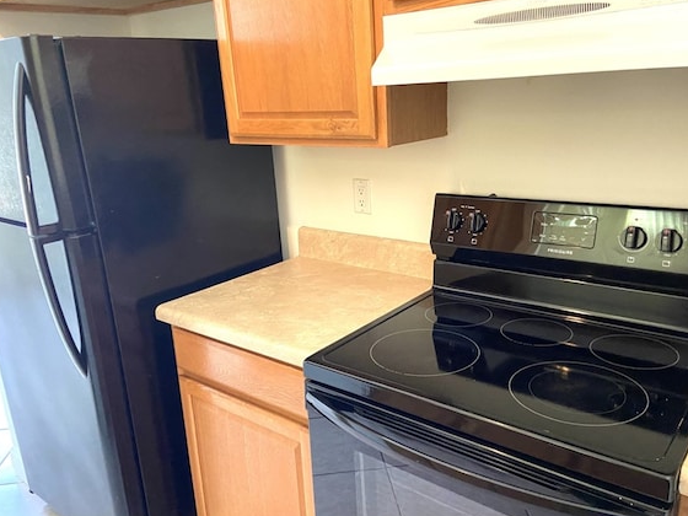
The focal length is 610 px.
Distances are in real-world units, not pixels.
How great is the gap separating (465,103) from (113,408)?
48.7 inches

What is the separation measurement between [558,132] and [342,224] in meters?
0.74

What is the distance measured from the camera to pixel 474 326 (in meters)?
1.40

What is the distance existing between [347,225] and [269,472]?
2.54 feet

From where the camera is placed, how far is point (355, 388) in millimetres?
1182

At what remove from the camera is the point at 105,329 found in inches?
63.3

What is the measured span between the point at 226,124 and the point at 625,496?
1.43 m

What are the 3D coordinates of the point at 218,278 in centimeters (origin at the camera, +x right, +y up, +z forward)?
(-38, -6, 187)

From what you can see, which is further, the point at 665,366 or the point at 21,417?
the point at 21,417

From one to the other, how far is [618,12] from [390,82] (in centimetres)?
42

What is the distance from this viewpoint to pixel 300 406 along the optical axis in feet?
4.55

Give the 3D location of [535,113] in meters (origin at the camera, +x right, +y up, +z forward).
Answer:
(0.46, 0.35, 1.45)

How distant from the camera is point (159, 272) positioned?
170cm

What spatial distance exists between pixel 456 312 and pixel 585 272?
31 centimetres

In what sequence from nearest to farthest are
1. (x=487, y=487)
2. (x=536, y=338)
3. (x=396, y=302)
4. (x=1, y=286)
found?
(x=487, y=487) → (x=536, y=338) → (x=396, y=302) → (x=1, y=286)

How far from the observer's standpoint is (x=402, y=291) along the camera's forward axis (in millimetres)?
1644

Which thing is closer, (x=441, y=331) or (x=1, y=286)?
(x=441, y=331)

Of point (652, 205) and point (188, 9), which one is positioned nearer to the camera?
point (652, 205)

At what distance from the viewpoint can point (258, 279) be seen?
1.84 m

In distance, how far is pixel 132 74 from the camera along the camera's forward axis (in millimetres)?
1566

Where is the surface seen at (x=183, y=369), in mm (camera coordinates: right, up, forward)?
(-444, -308, 1698)

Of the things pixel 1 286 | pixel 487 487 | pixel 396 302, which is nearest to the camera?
pixel 487 487

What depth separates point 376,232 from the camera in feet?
6.06
